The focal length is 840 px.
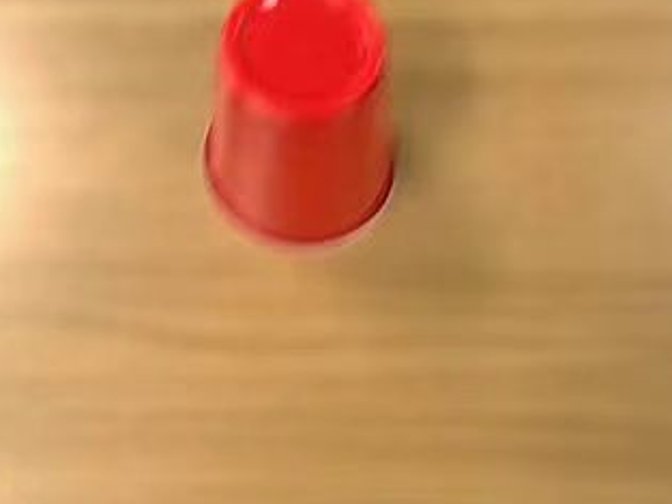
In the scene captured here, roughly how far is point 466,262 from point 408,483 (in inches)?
4.33

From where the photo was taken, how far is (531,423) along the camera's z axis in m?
0.395

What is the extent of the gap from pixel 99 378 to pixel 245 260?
0.089m

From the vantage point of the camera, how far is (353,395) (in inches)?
15.51

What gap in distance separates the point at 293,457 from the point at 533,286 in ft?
0.471

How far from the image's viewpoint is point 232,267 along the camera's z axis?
40.9 cm

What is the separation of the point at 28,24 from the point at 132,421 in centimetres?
22.2

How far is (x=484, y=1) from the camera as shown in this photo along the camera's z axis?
0.463 m

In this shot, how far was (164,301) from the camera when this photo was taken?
1.319 feet

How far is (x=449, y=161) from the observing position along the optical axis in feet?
1.419

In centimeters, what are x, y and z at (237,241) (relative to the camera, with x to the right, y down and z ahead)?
(-4.9, -0.6, 41.3)

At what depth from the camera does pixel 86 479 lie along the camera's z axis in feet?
1.232

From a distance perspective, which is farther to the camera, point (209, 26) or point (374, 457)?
point (209, 26)

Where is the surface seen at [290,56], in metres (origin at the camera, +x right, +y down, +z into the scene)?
(-0.017, -0.075, 0.318)

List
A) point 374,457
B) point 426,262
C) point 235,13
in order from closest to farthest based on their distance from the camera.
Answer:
point 235,13 < point 374,457 < point 426,262

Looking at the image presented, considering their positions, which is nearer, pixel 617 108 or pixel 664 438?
pixel 664 438

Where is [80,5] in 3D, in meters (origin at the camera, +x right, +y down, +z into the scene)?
(-0.140, -0.136, 0.447)

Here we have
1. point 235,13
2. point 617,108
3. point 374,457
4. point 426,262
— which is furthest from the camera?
point 617,108

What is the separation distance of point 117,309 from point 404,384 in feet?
0.464

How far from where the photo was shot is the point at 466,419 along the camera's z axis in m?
0.394

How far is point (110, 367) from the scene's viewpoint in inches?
15.38

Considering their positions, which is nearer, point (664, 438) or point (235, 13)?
point (235, 13)

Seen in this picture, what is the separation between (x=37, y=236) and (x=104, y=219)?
0.033 metres
